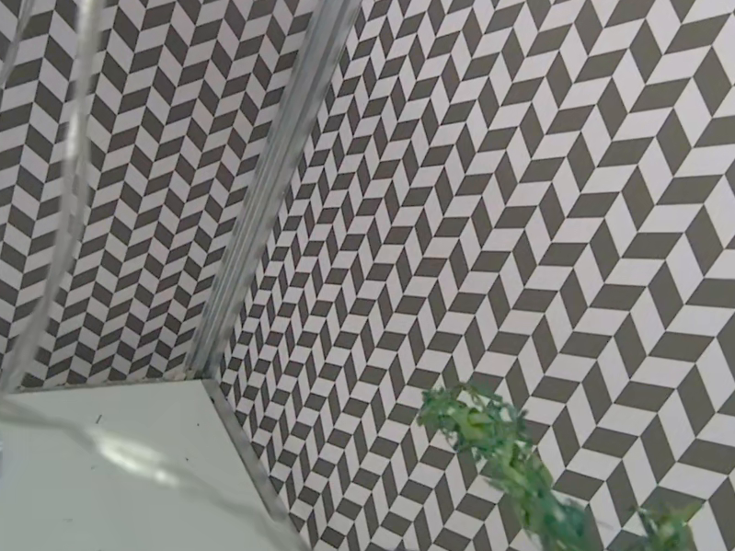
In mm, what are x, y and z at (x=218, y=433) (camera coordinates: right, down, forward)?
(-195, 188, 790)

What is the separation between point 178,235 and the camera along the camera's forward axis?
709 millimetres

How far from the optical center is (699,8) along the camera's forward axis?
0.420 m

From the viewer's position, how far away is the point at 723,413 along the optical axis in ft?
1.339

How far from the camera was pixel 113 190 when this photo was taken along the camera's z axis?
0.623 metres

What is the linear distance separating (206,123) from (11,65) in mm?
206

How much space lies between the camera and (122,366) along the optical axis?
0.766 metres

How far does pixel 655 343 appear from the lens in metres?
0.435

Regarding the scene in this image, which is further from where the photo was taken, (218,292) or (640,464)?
(218,292)

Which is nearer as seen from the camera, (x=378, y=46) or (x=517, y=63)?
(x=517, y=63)

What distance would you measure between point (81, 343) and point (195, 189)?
0.734 feet

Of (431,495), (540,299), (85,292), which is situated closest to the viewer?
(540,299)

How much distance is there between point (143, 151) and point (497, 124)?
353 mm

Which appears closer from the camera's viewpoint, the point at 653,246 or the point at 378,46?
the point at 653,246

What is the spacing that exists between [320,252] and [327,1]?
248 mm

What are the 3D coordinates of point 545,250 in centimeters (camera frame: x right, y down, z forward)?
(13.1, -1.9, 48.9)

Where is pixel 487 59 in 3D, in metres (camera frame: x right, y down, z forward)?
(0.097, -0.171, 0.527)

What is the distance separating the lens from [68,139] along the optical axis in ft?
1.831

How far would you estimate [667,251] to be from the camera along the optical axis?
1.411 feet

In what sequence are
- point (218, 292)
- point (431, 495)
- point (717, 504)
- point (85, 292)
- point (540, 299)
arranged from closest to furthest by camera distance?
point (717, 504) < point (540, 299) < point (431, 495) < point (85, 292) < point (218, 292)

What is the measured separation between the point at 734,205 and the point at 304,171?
418mm

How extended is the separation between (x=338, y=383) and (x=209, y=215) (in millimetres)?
240

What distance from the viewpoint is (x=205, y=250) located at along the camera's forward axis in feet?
2.449
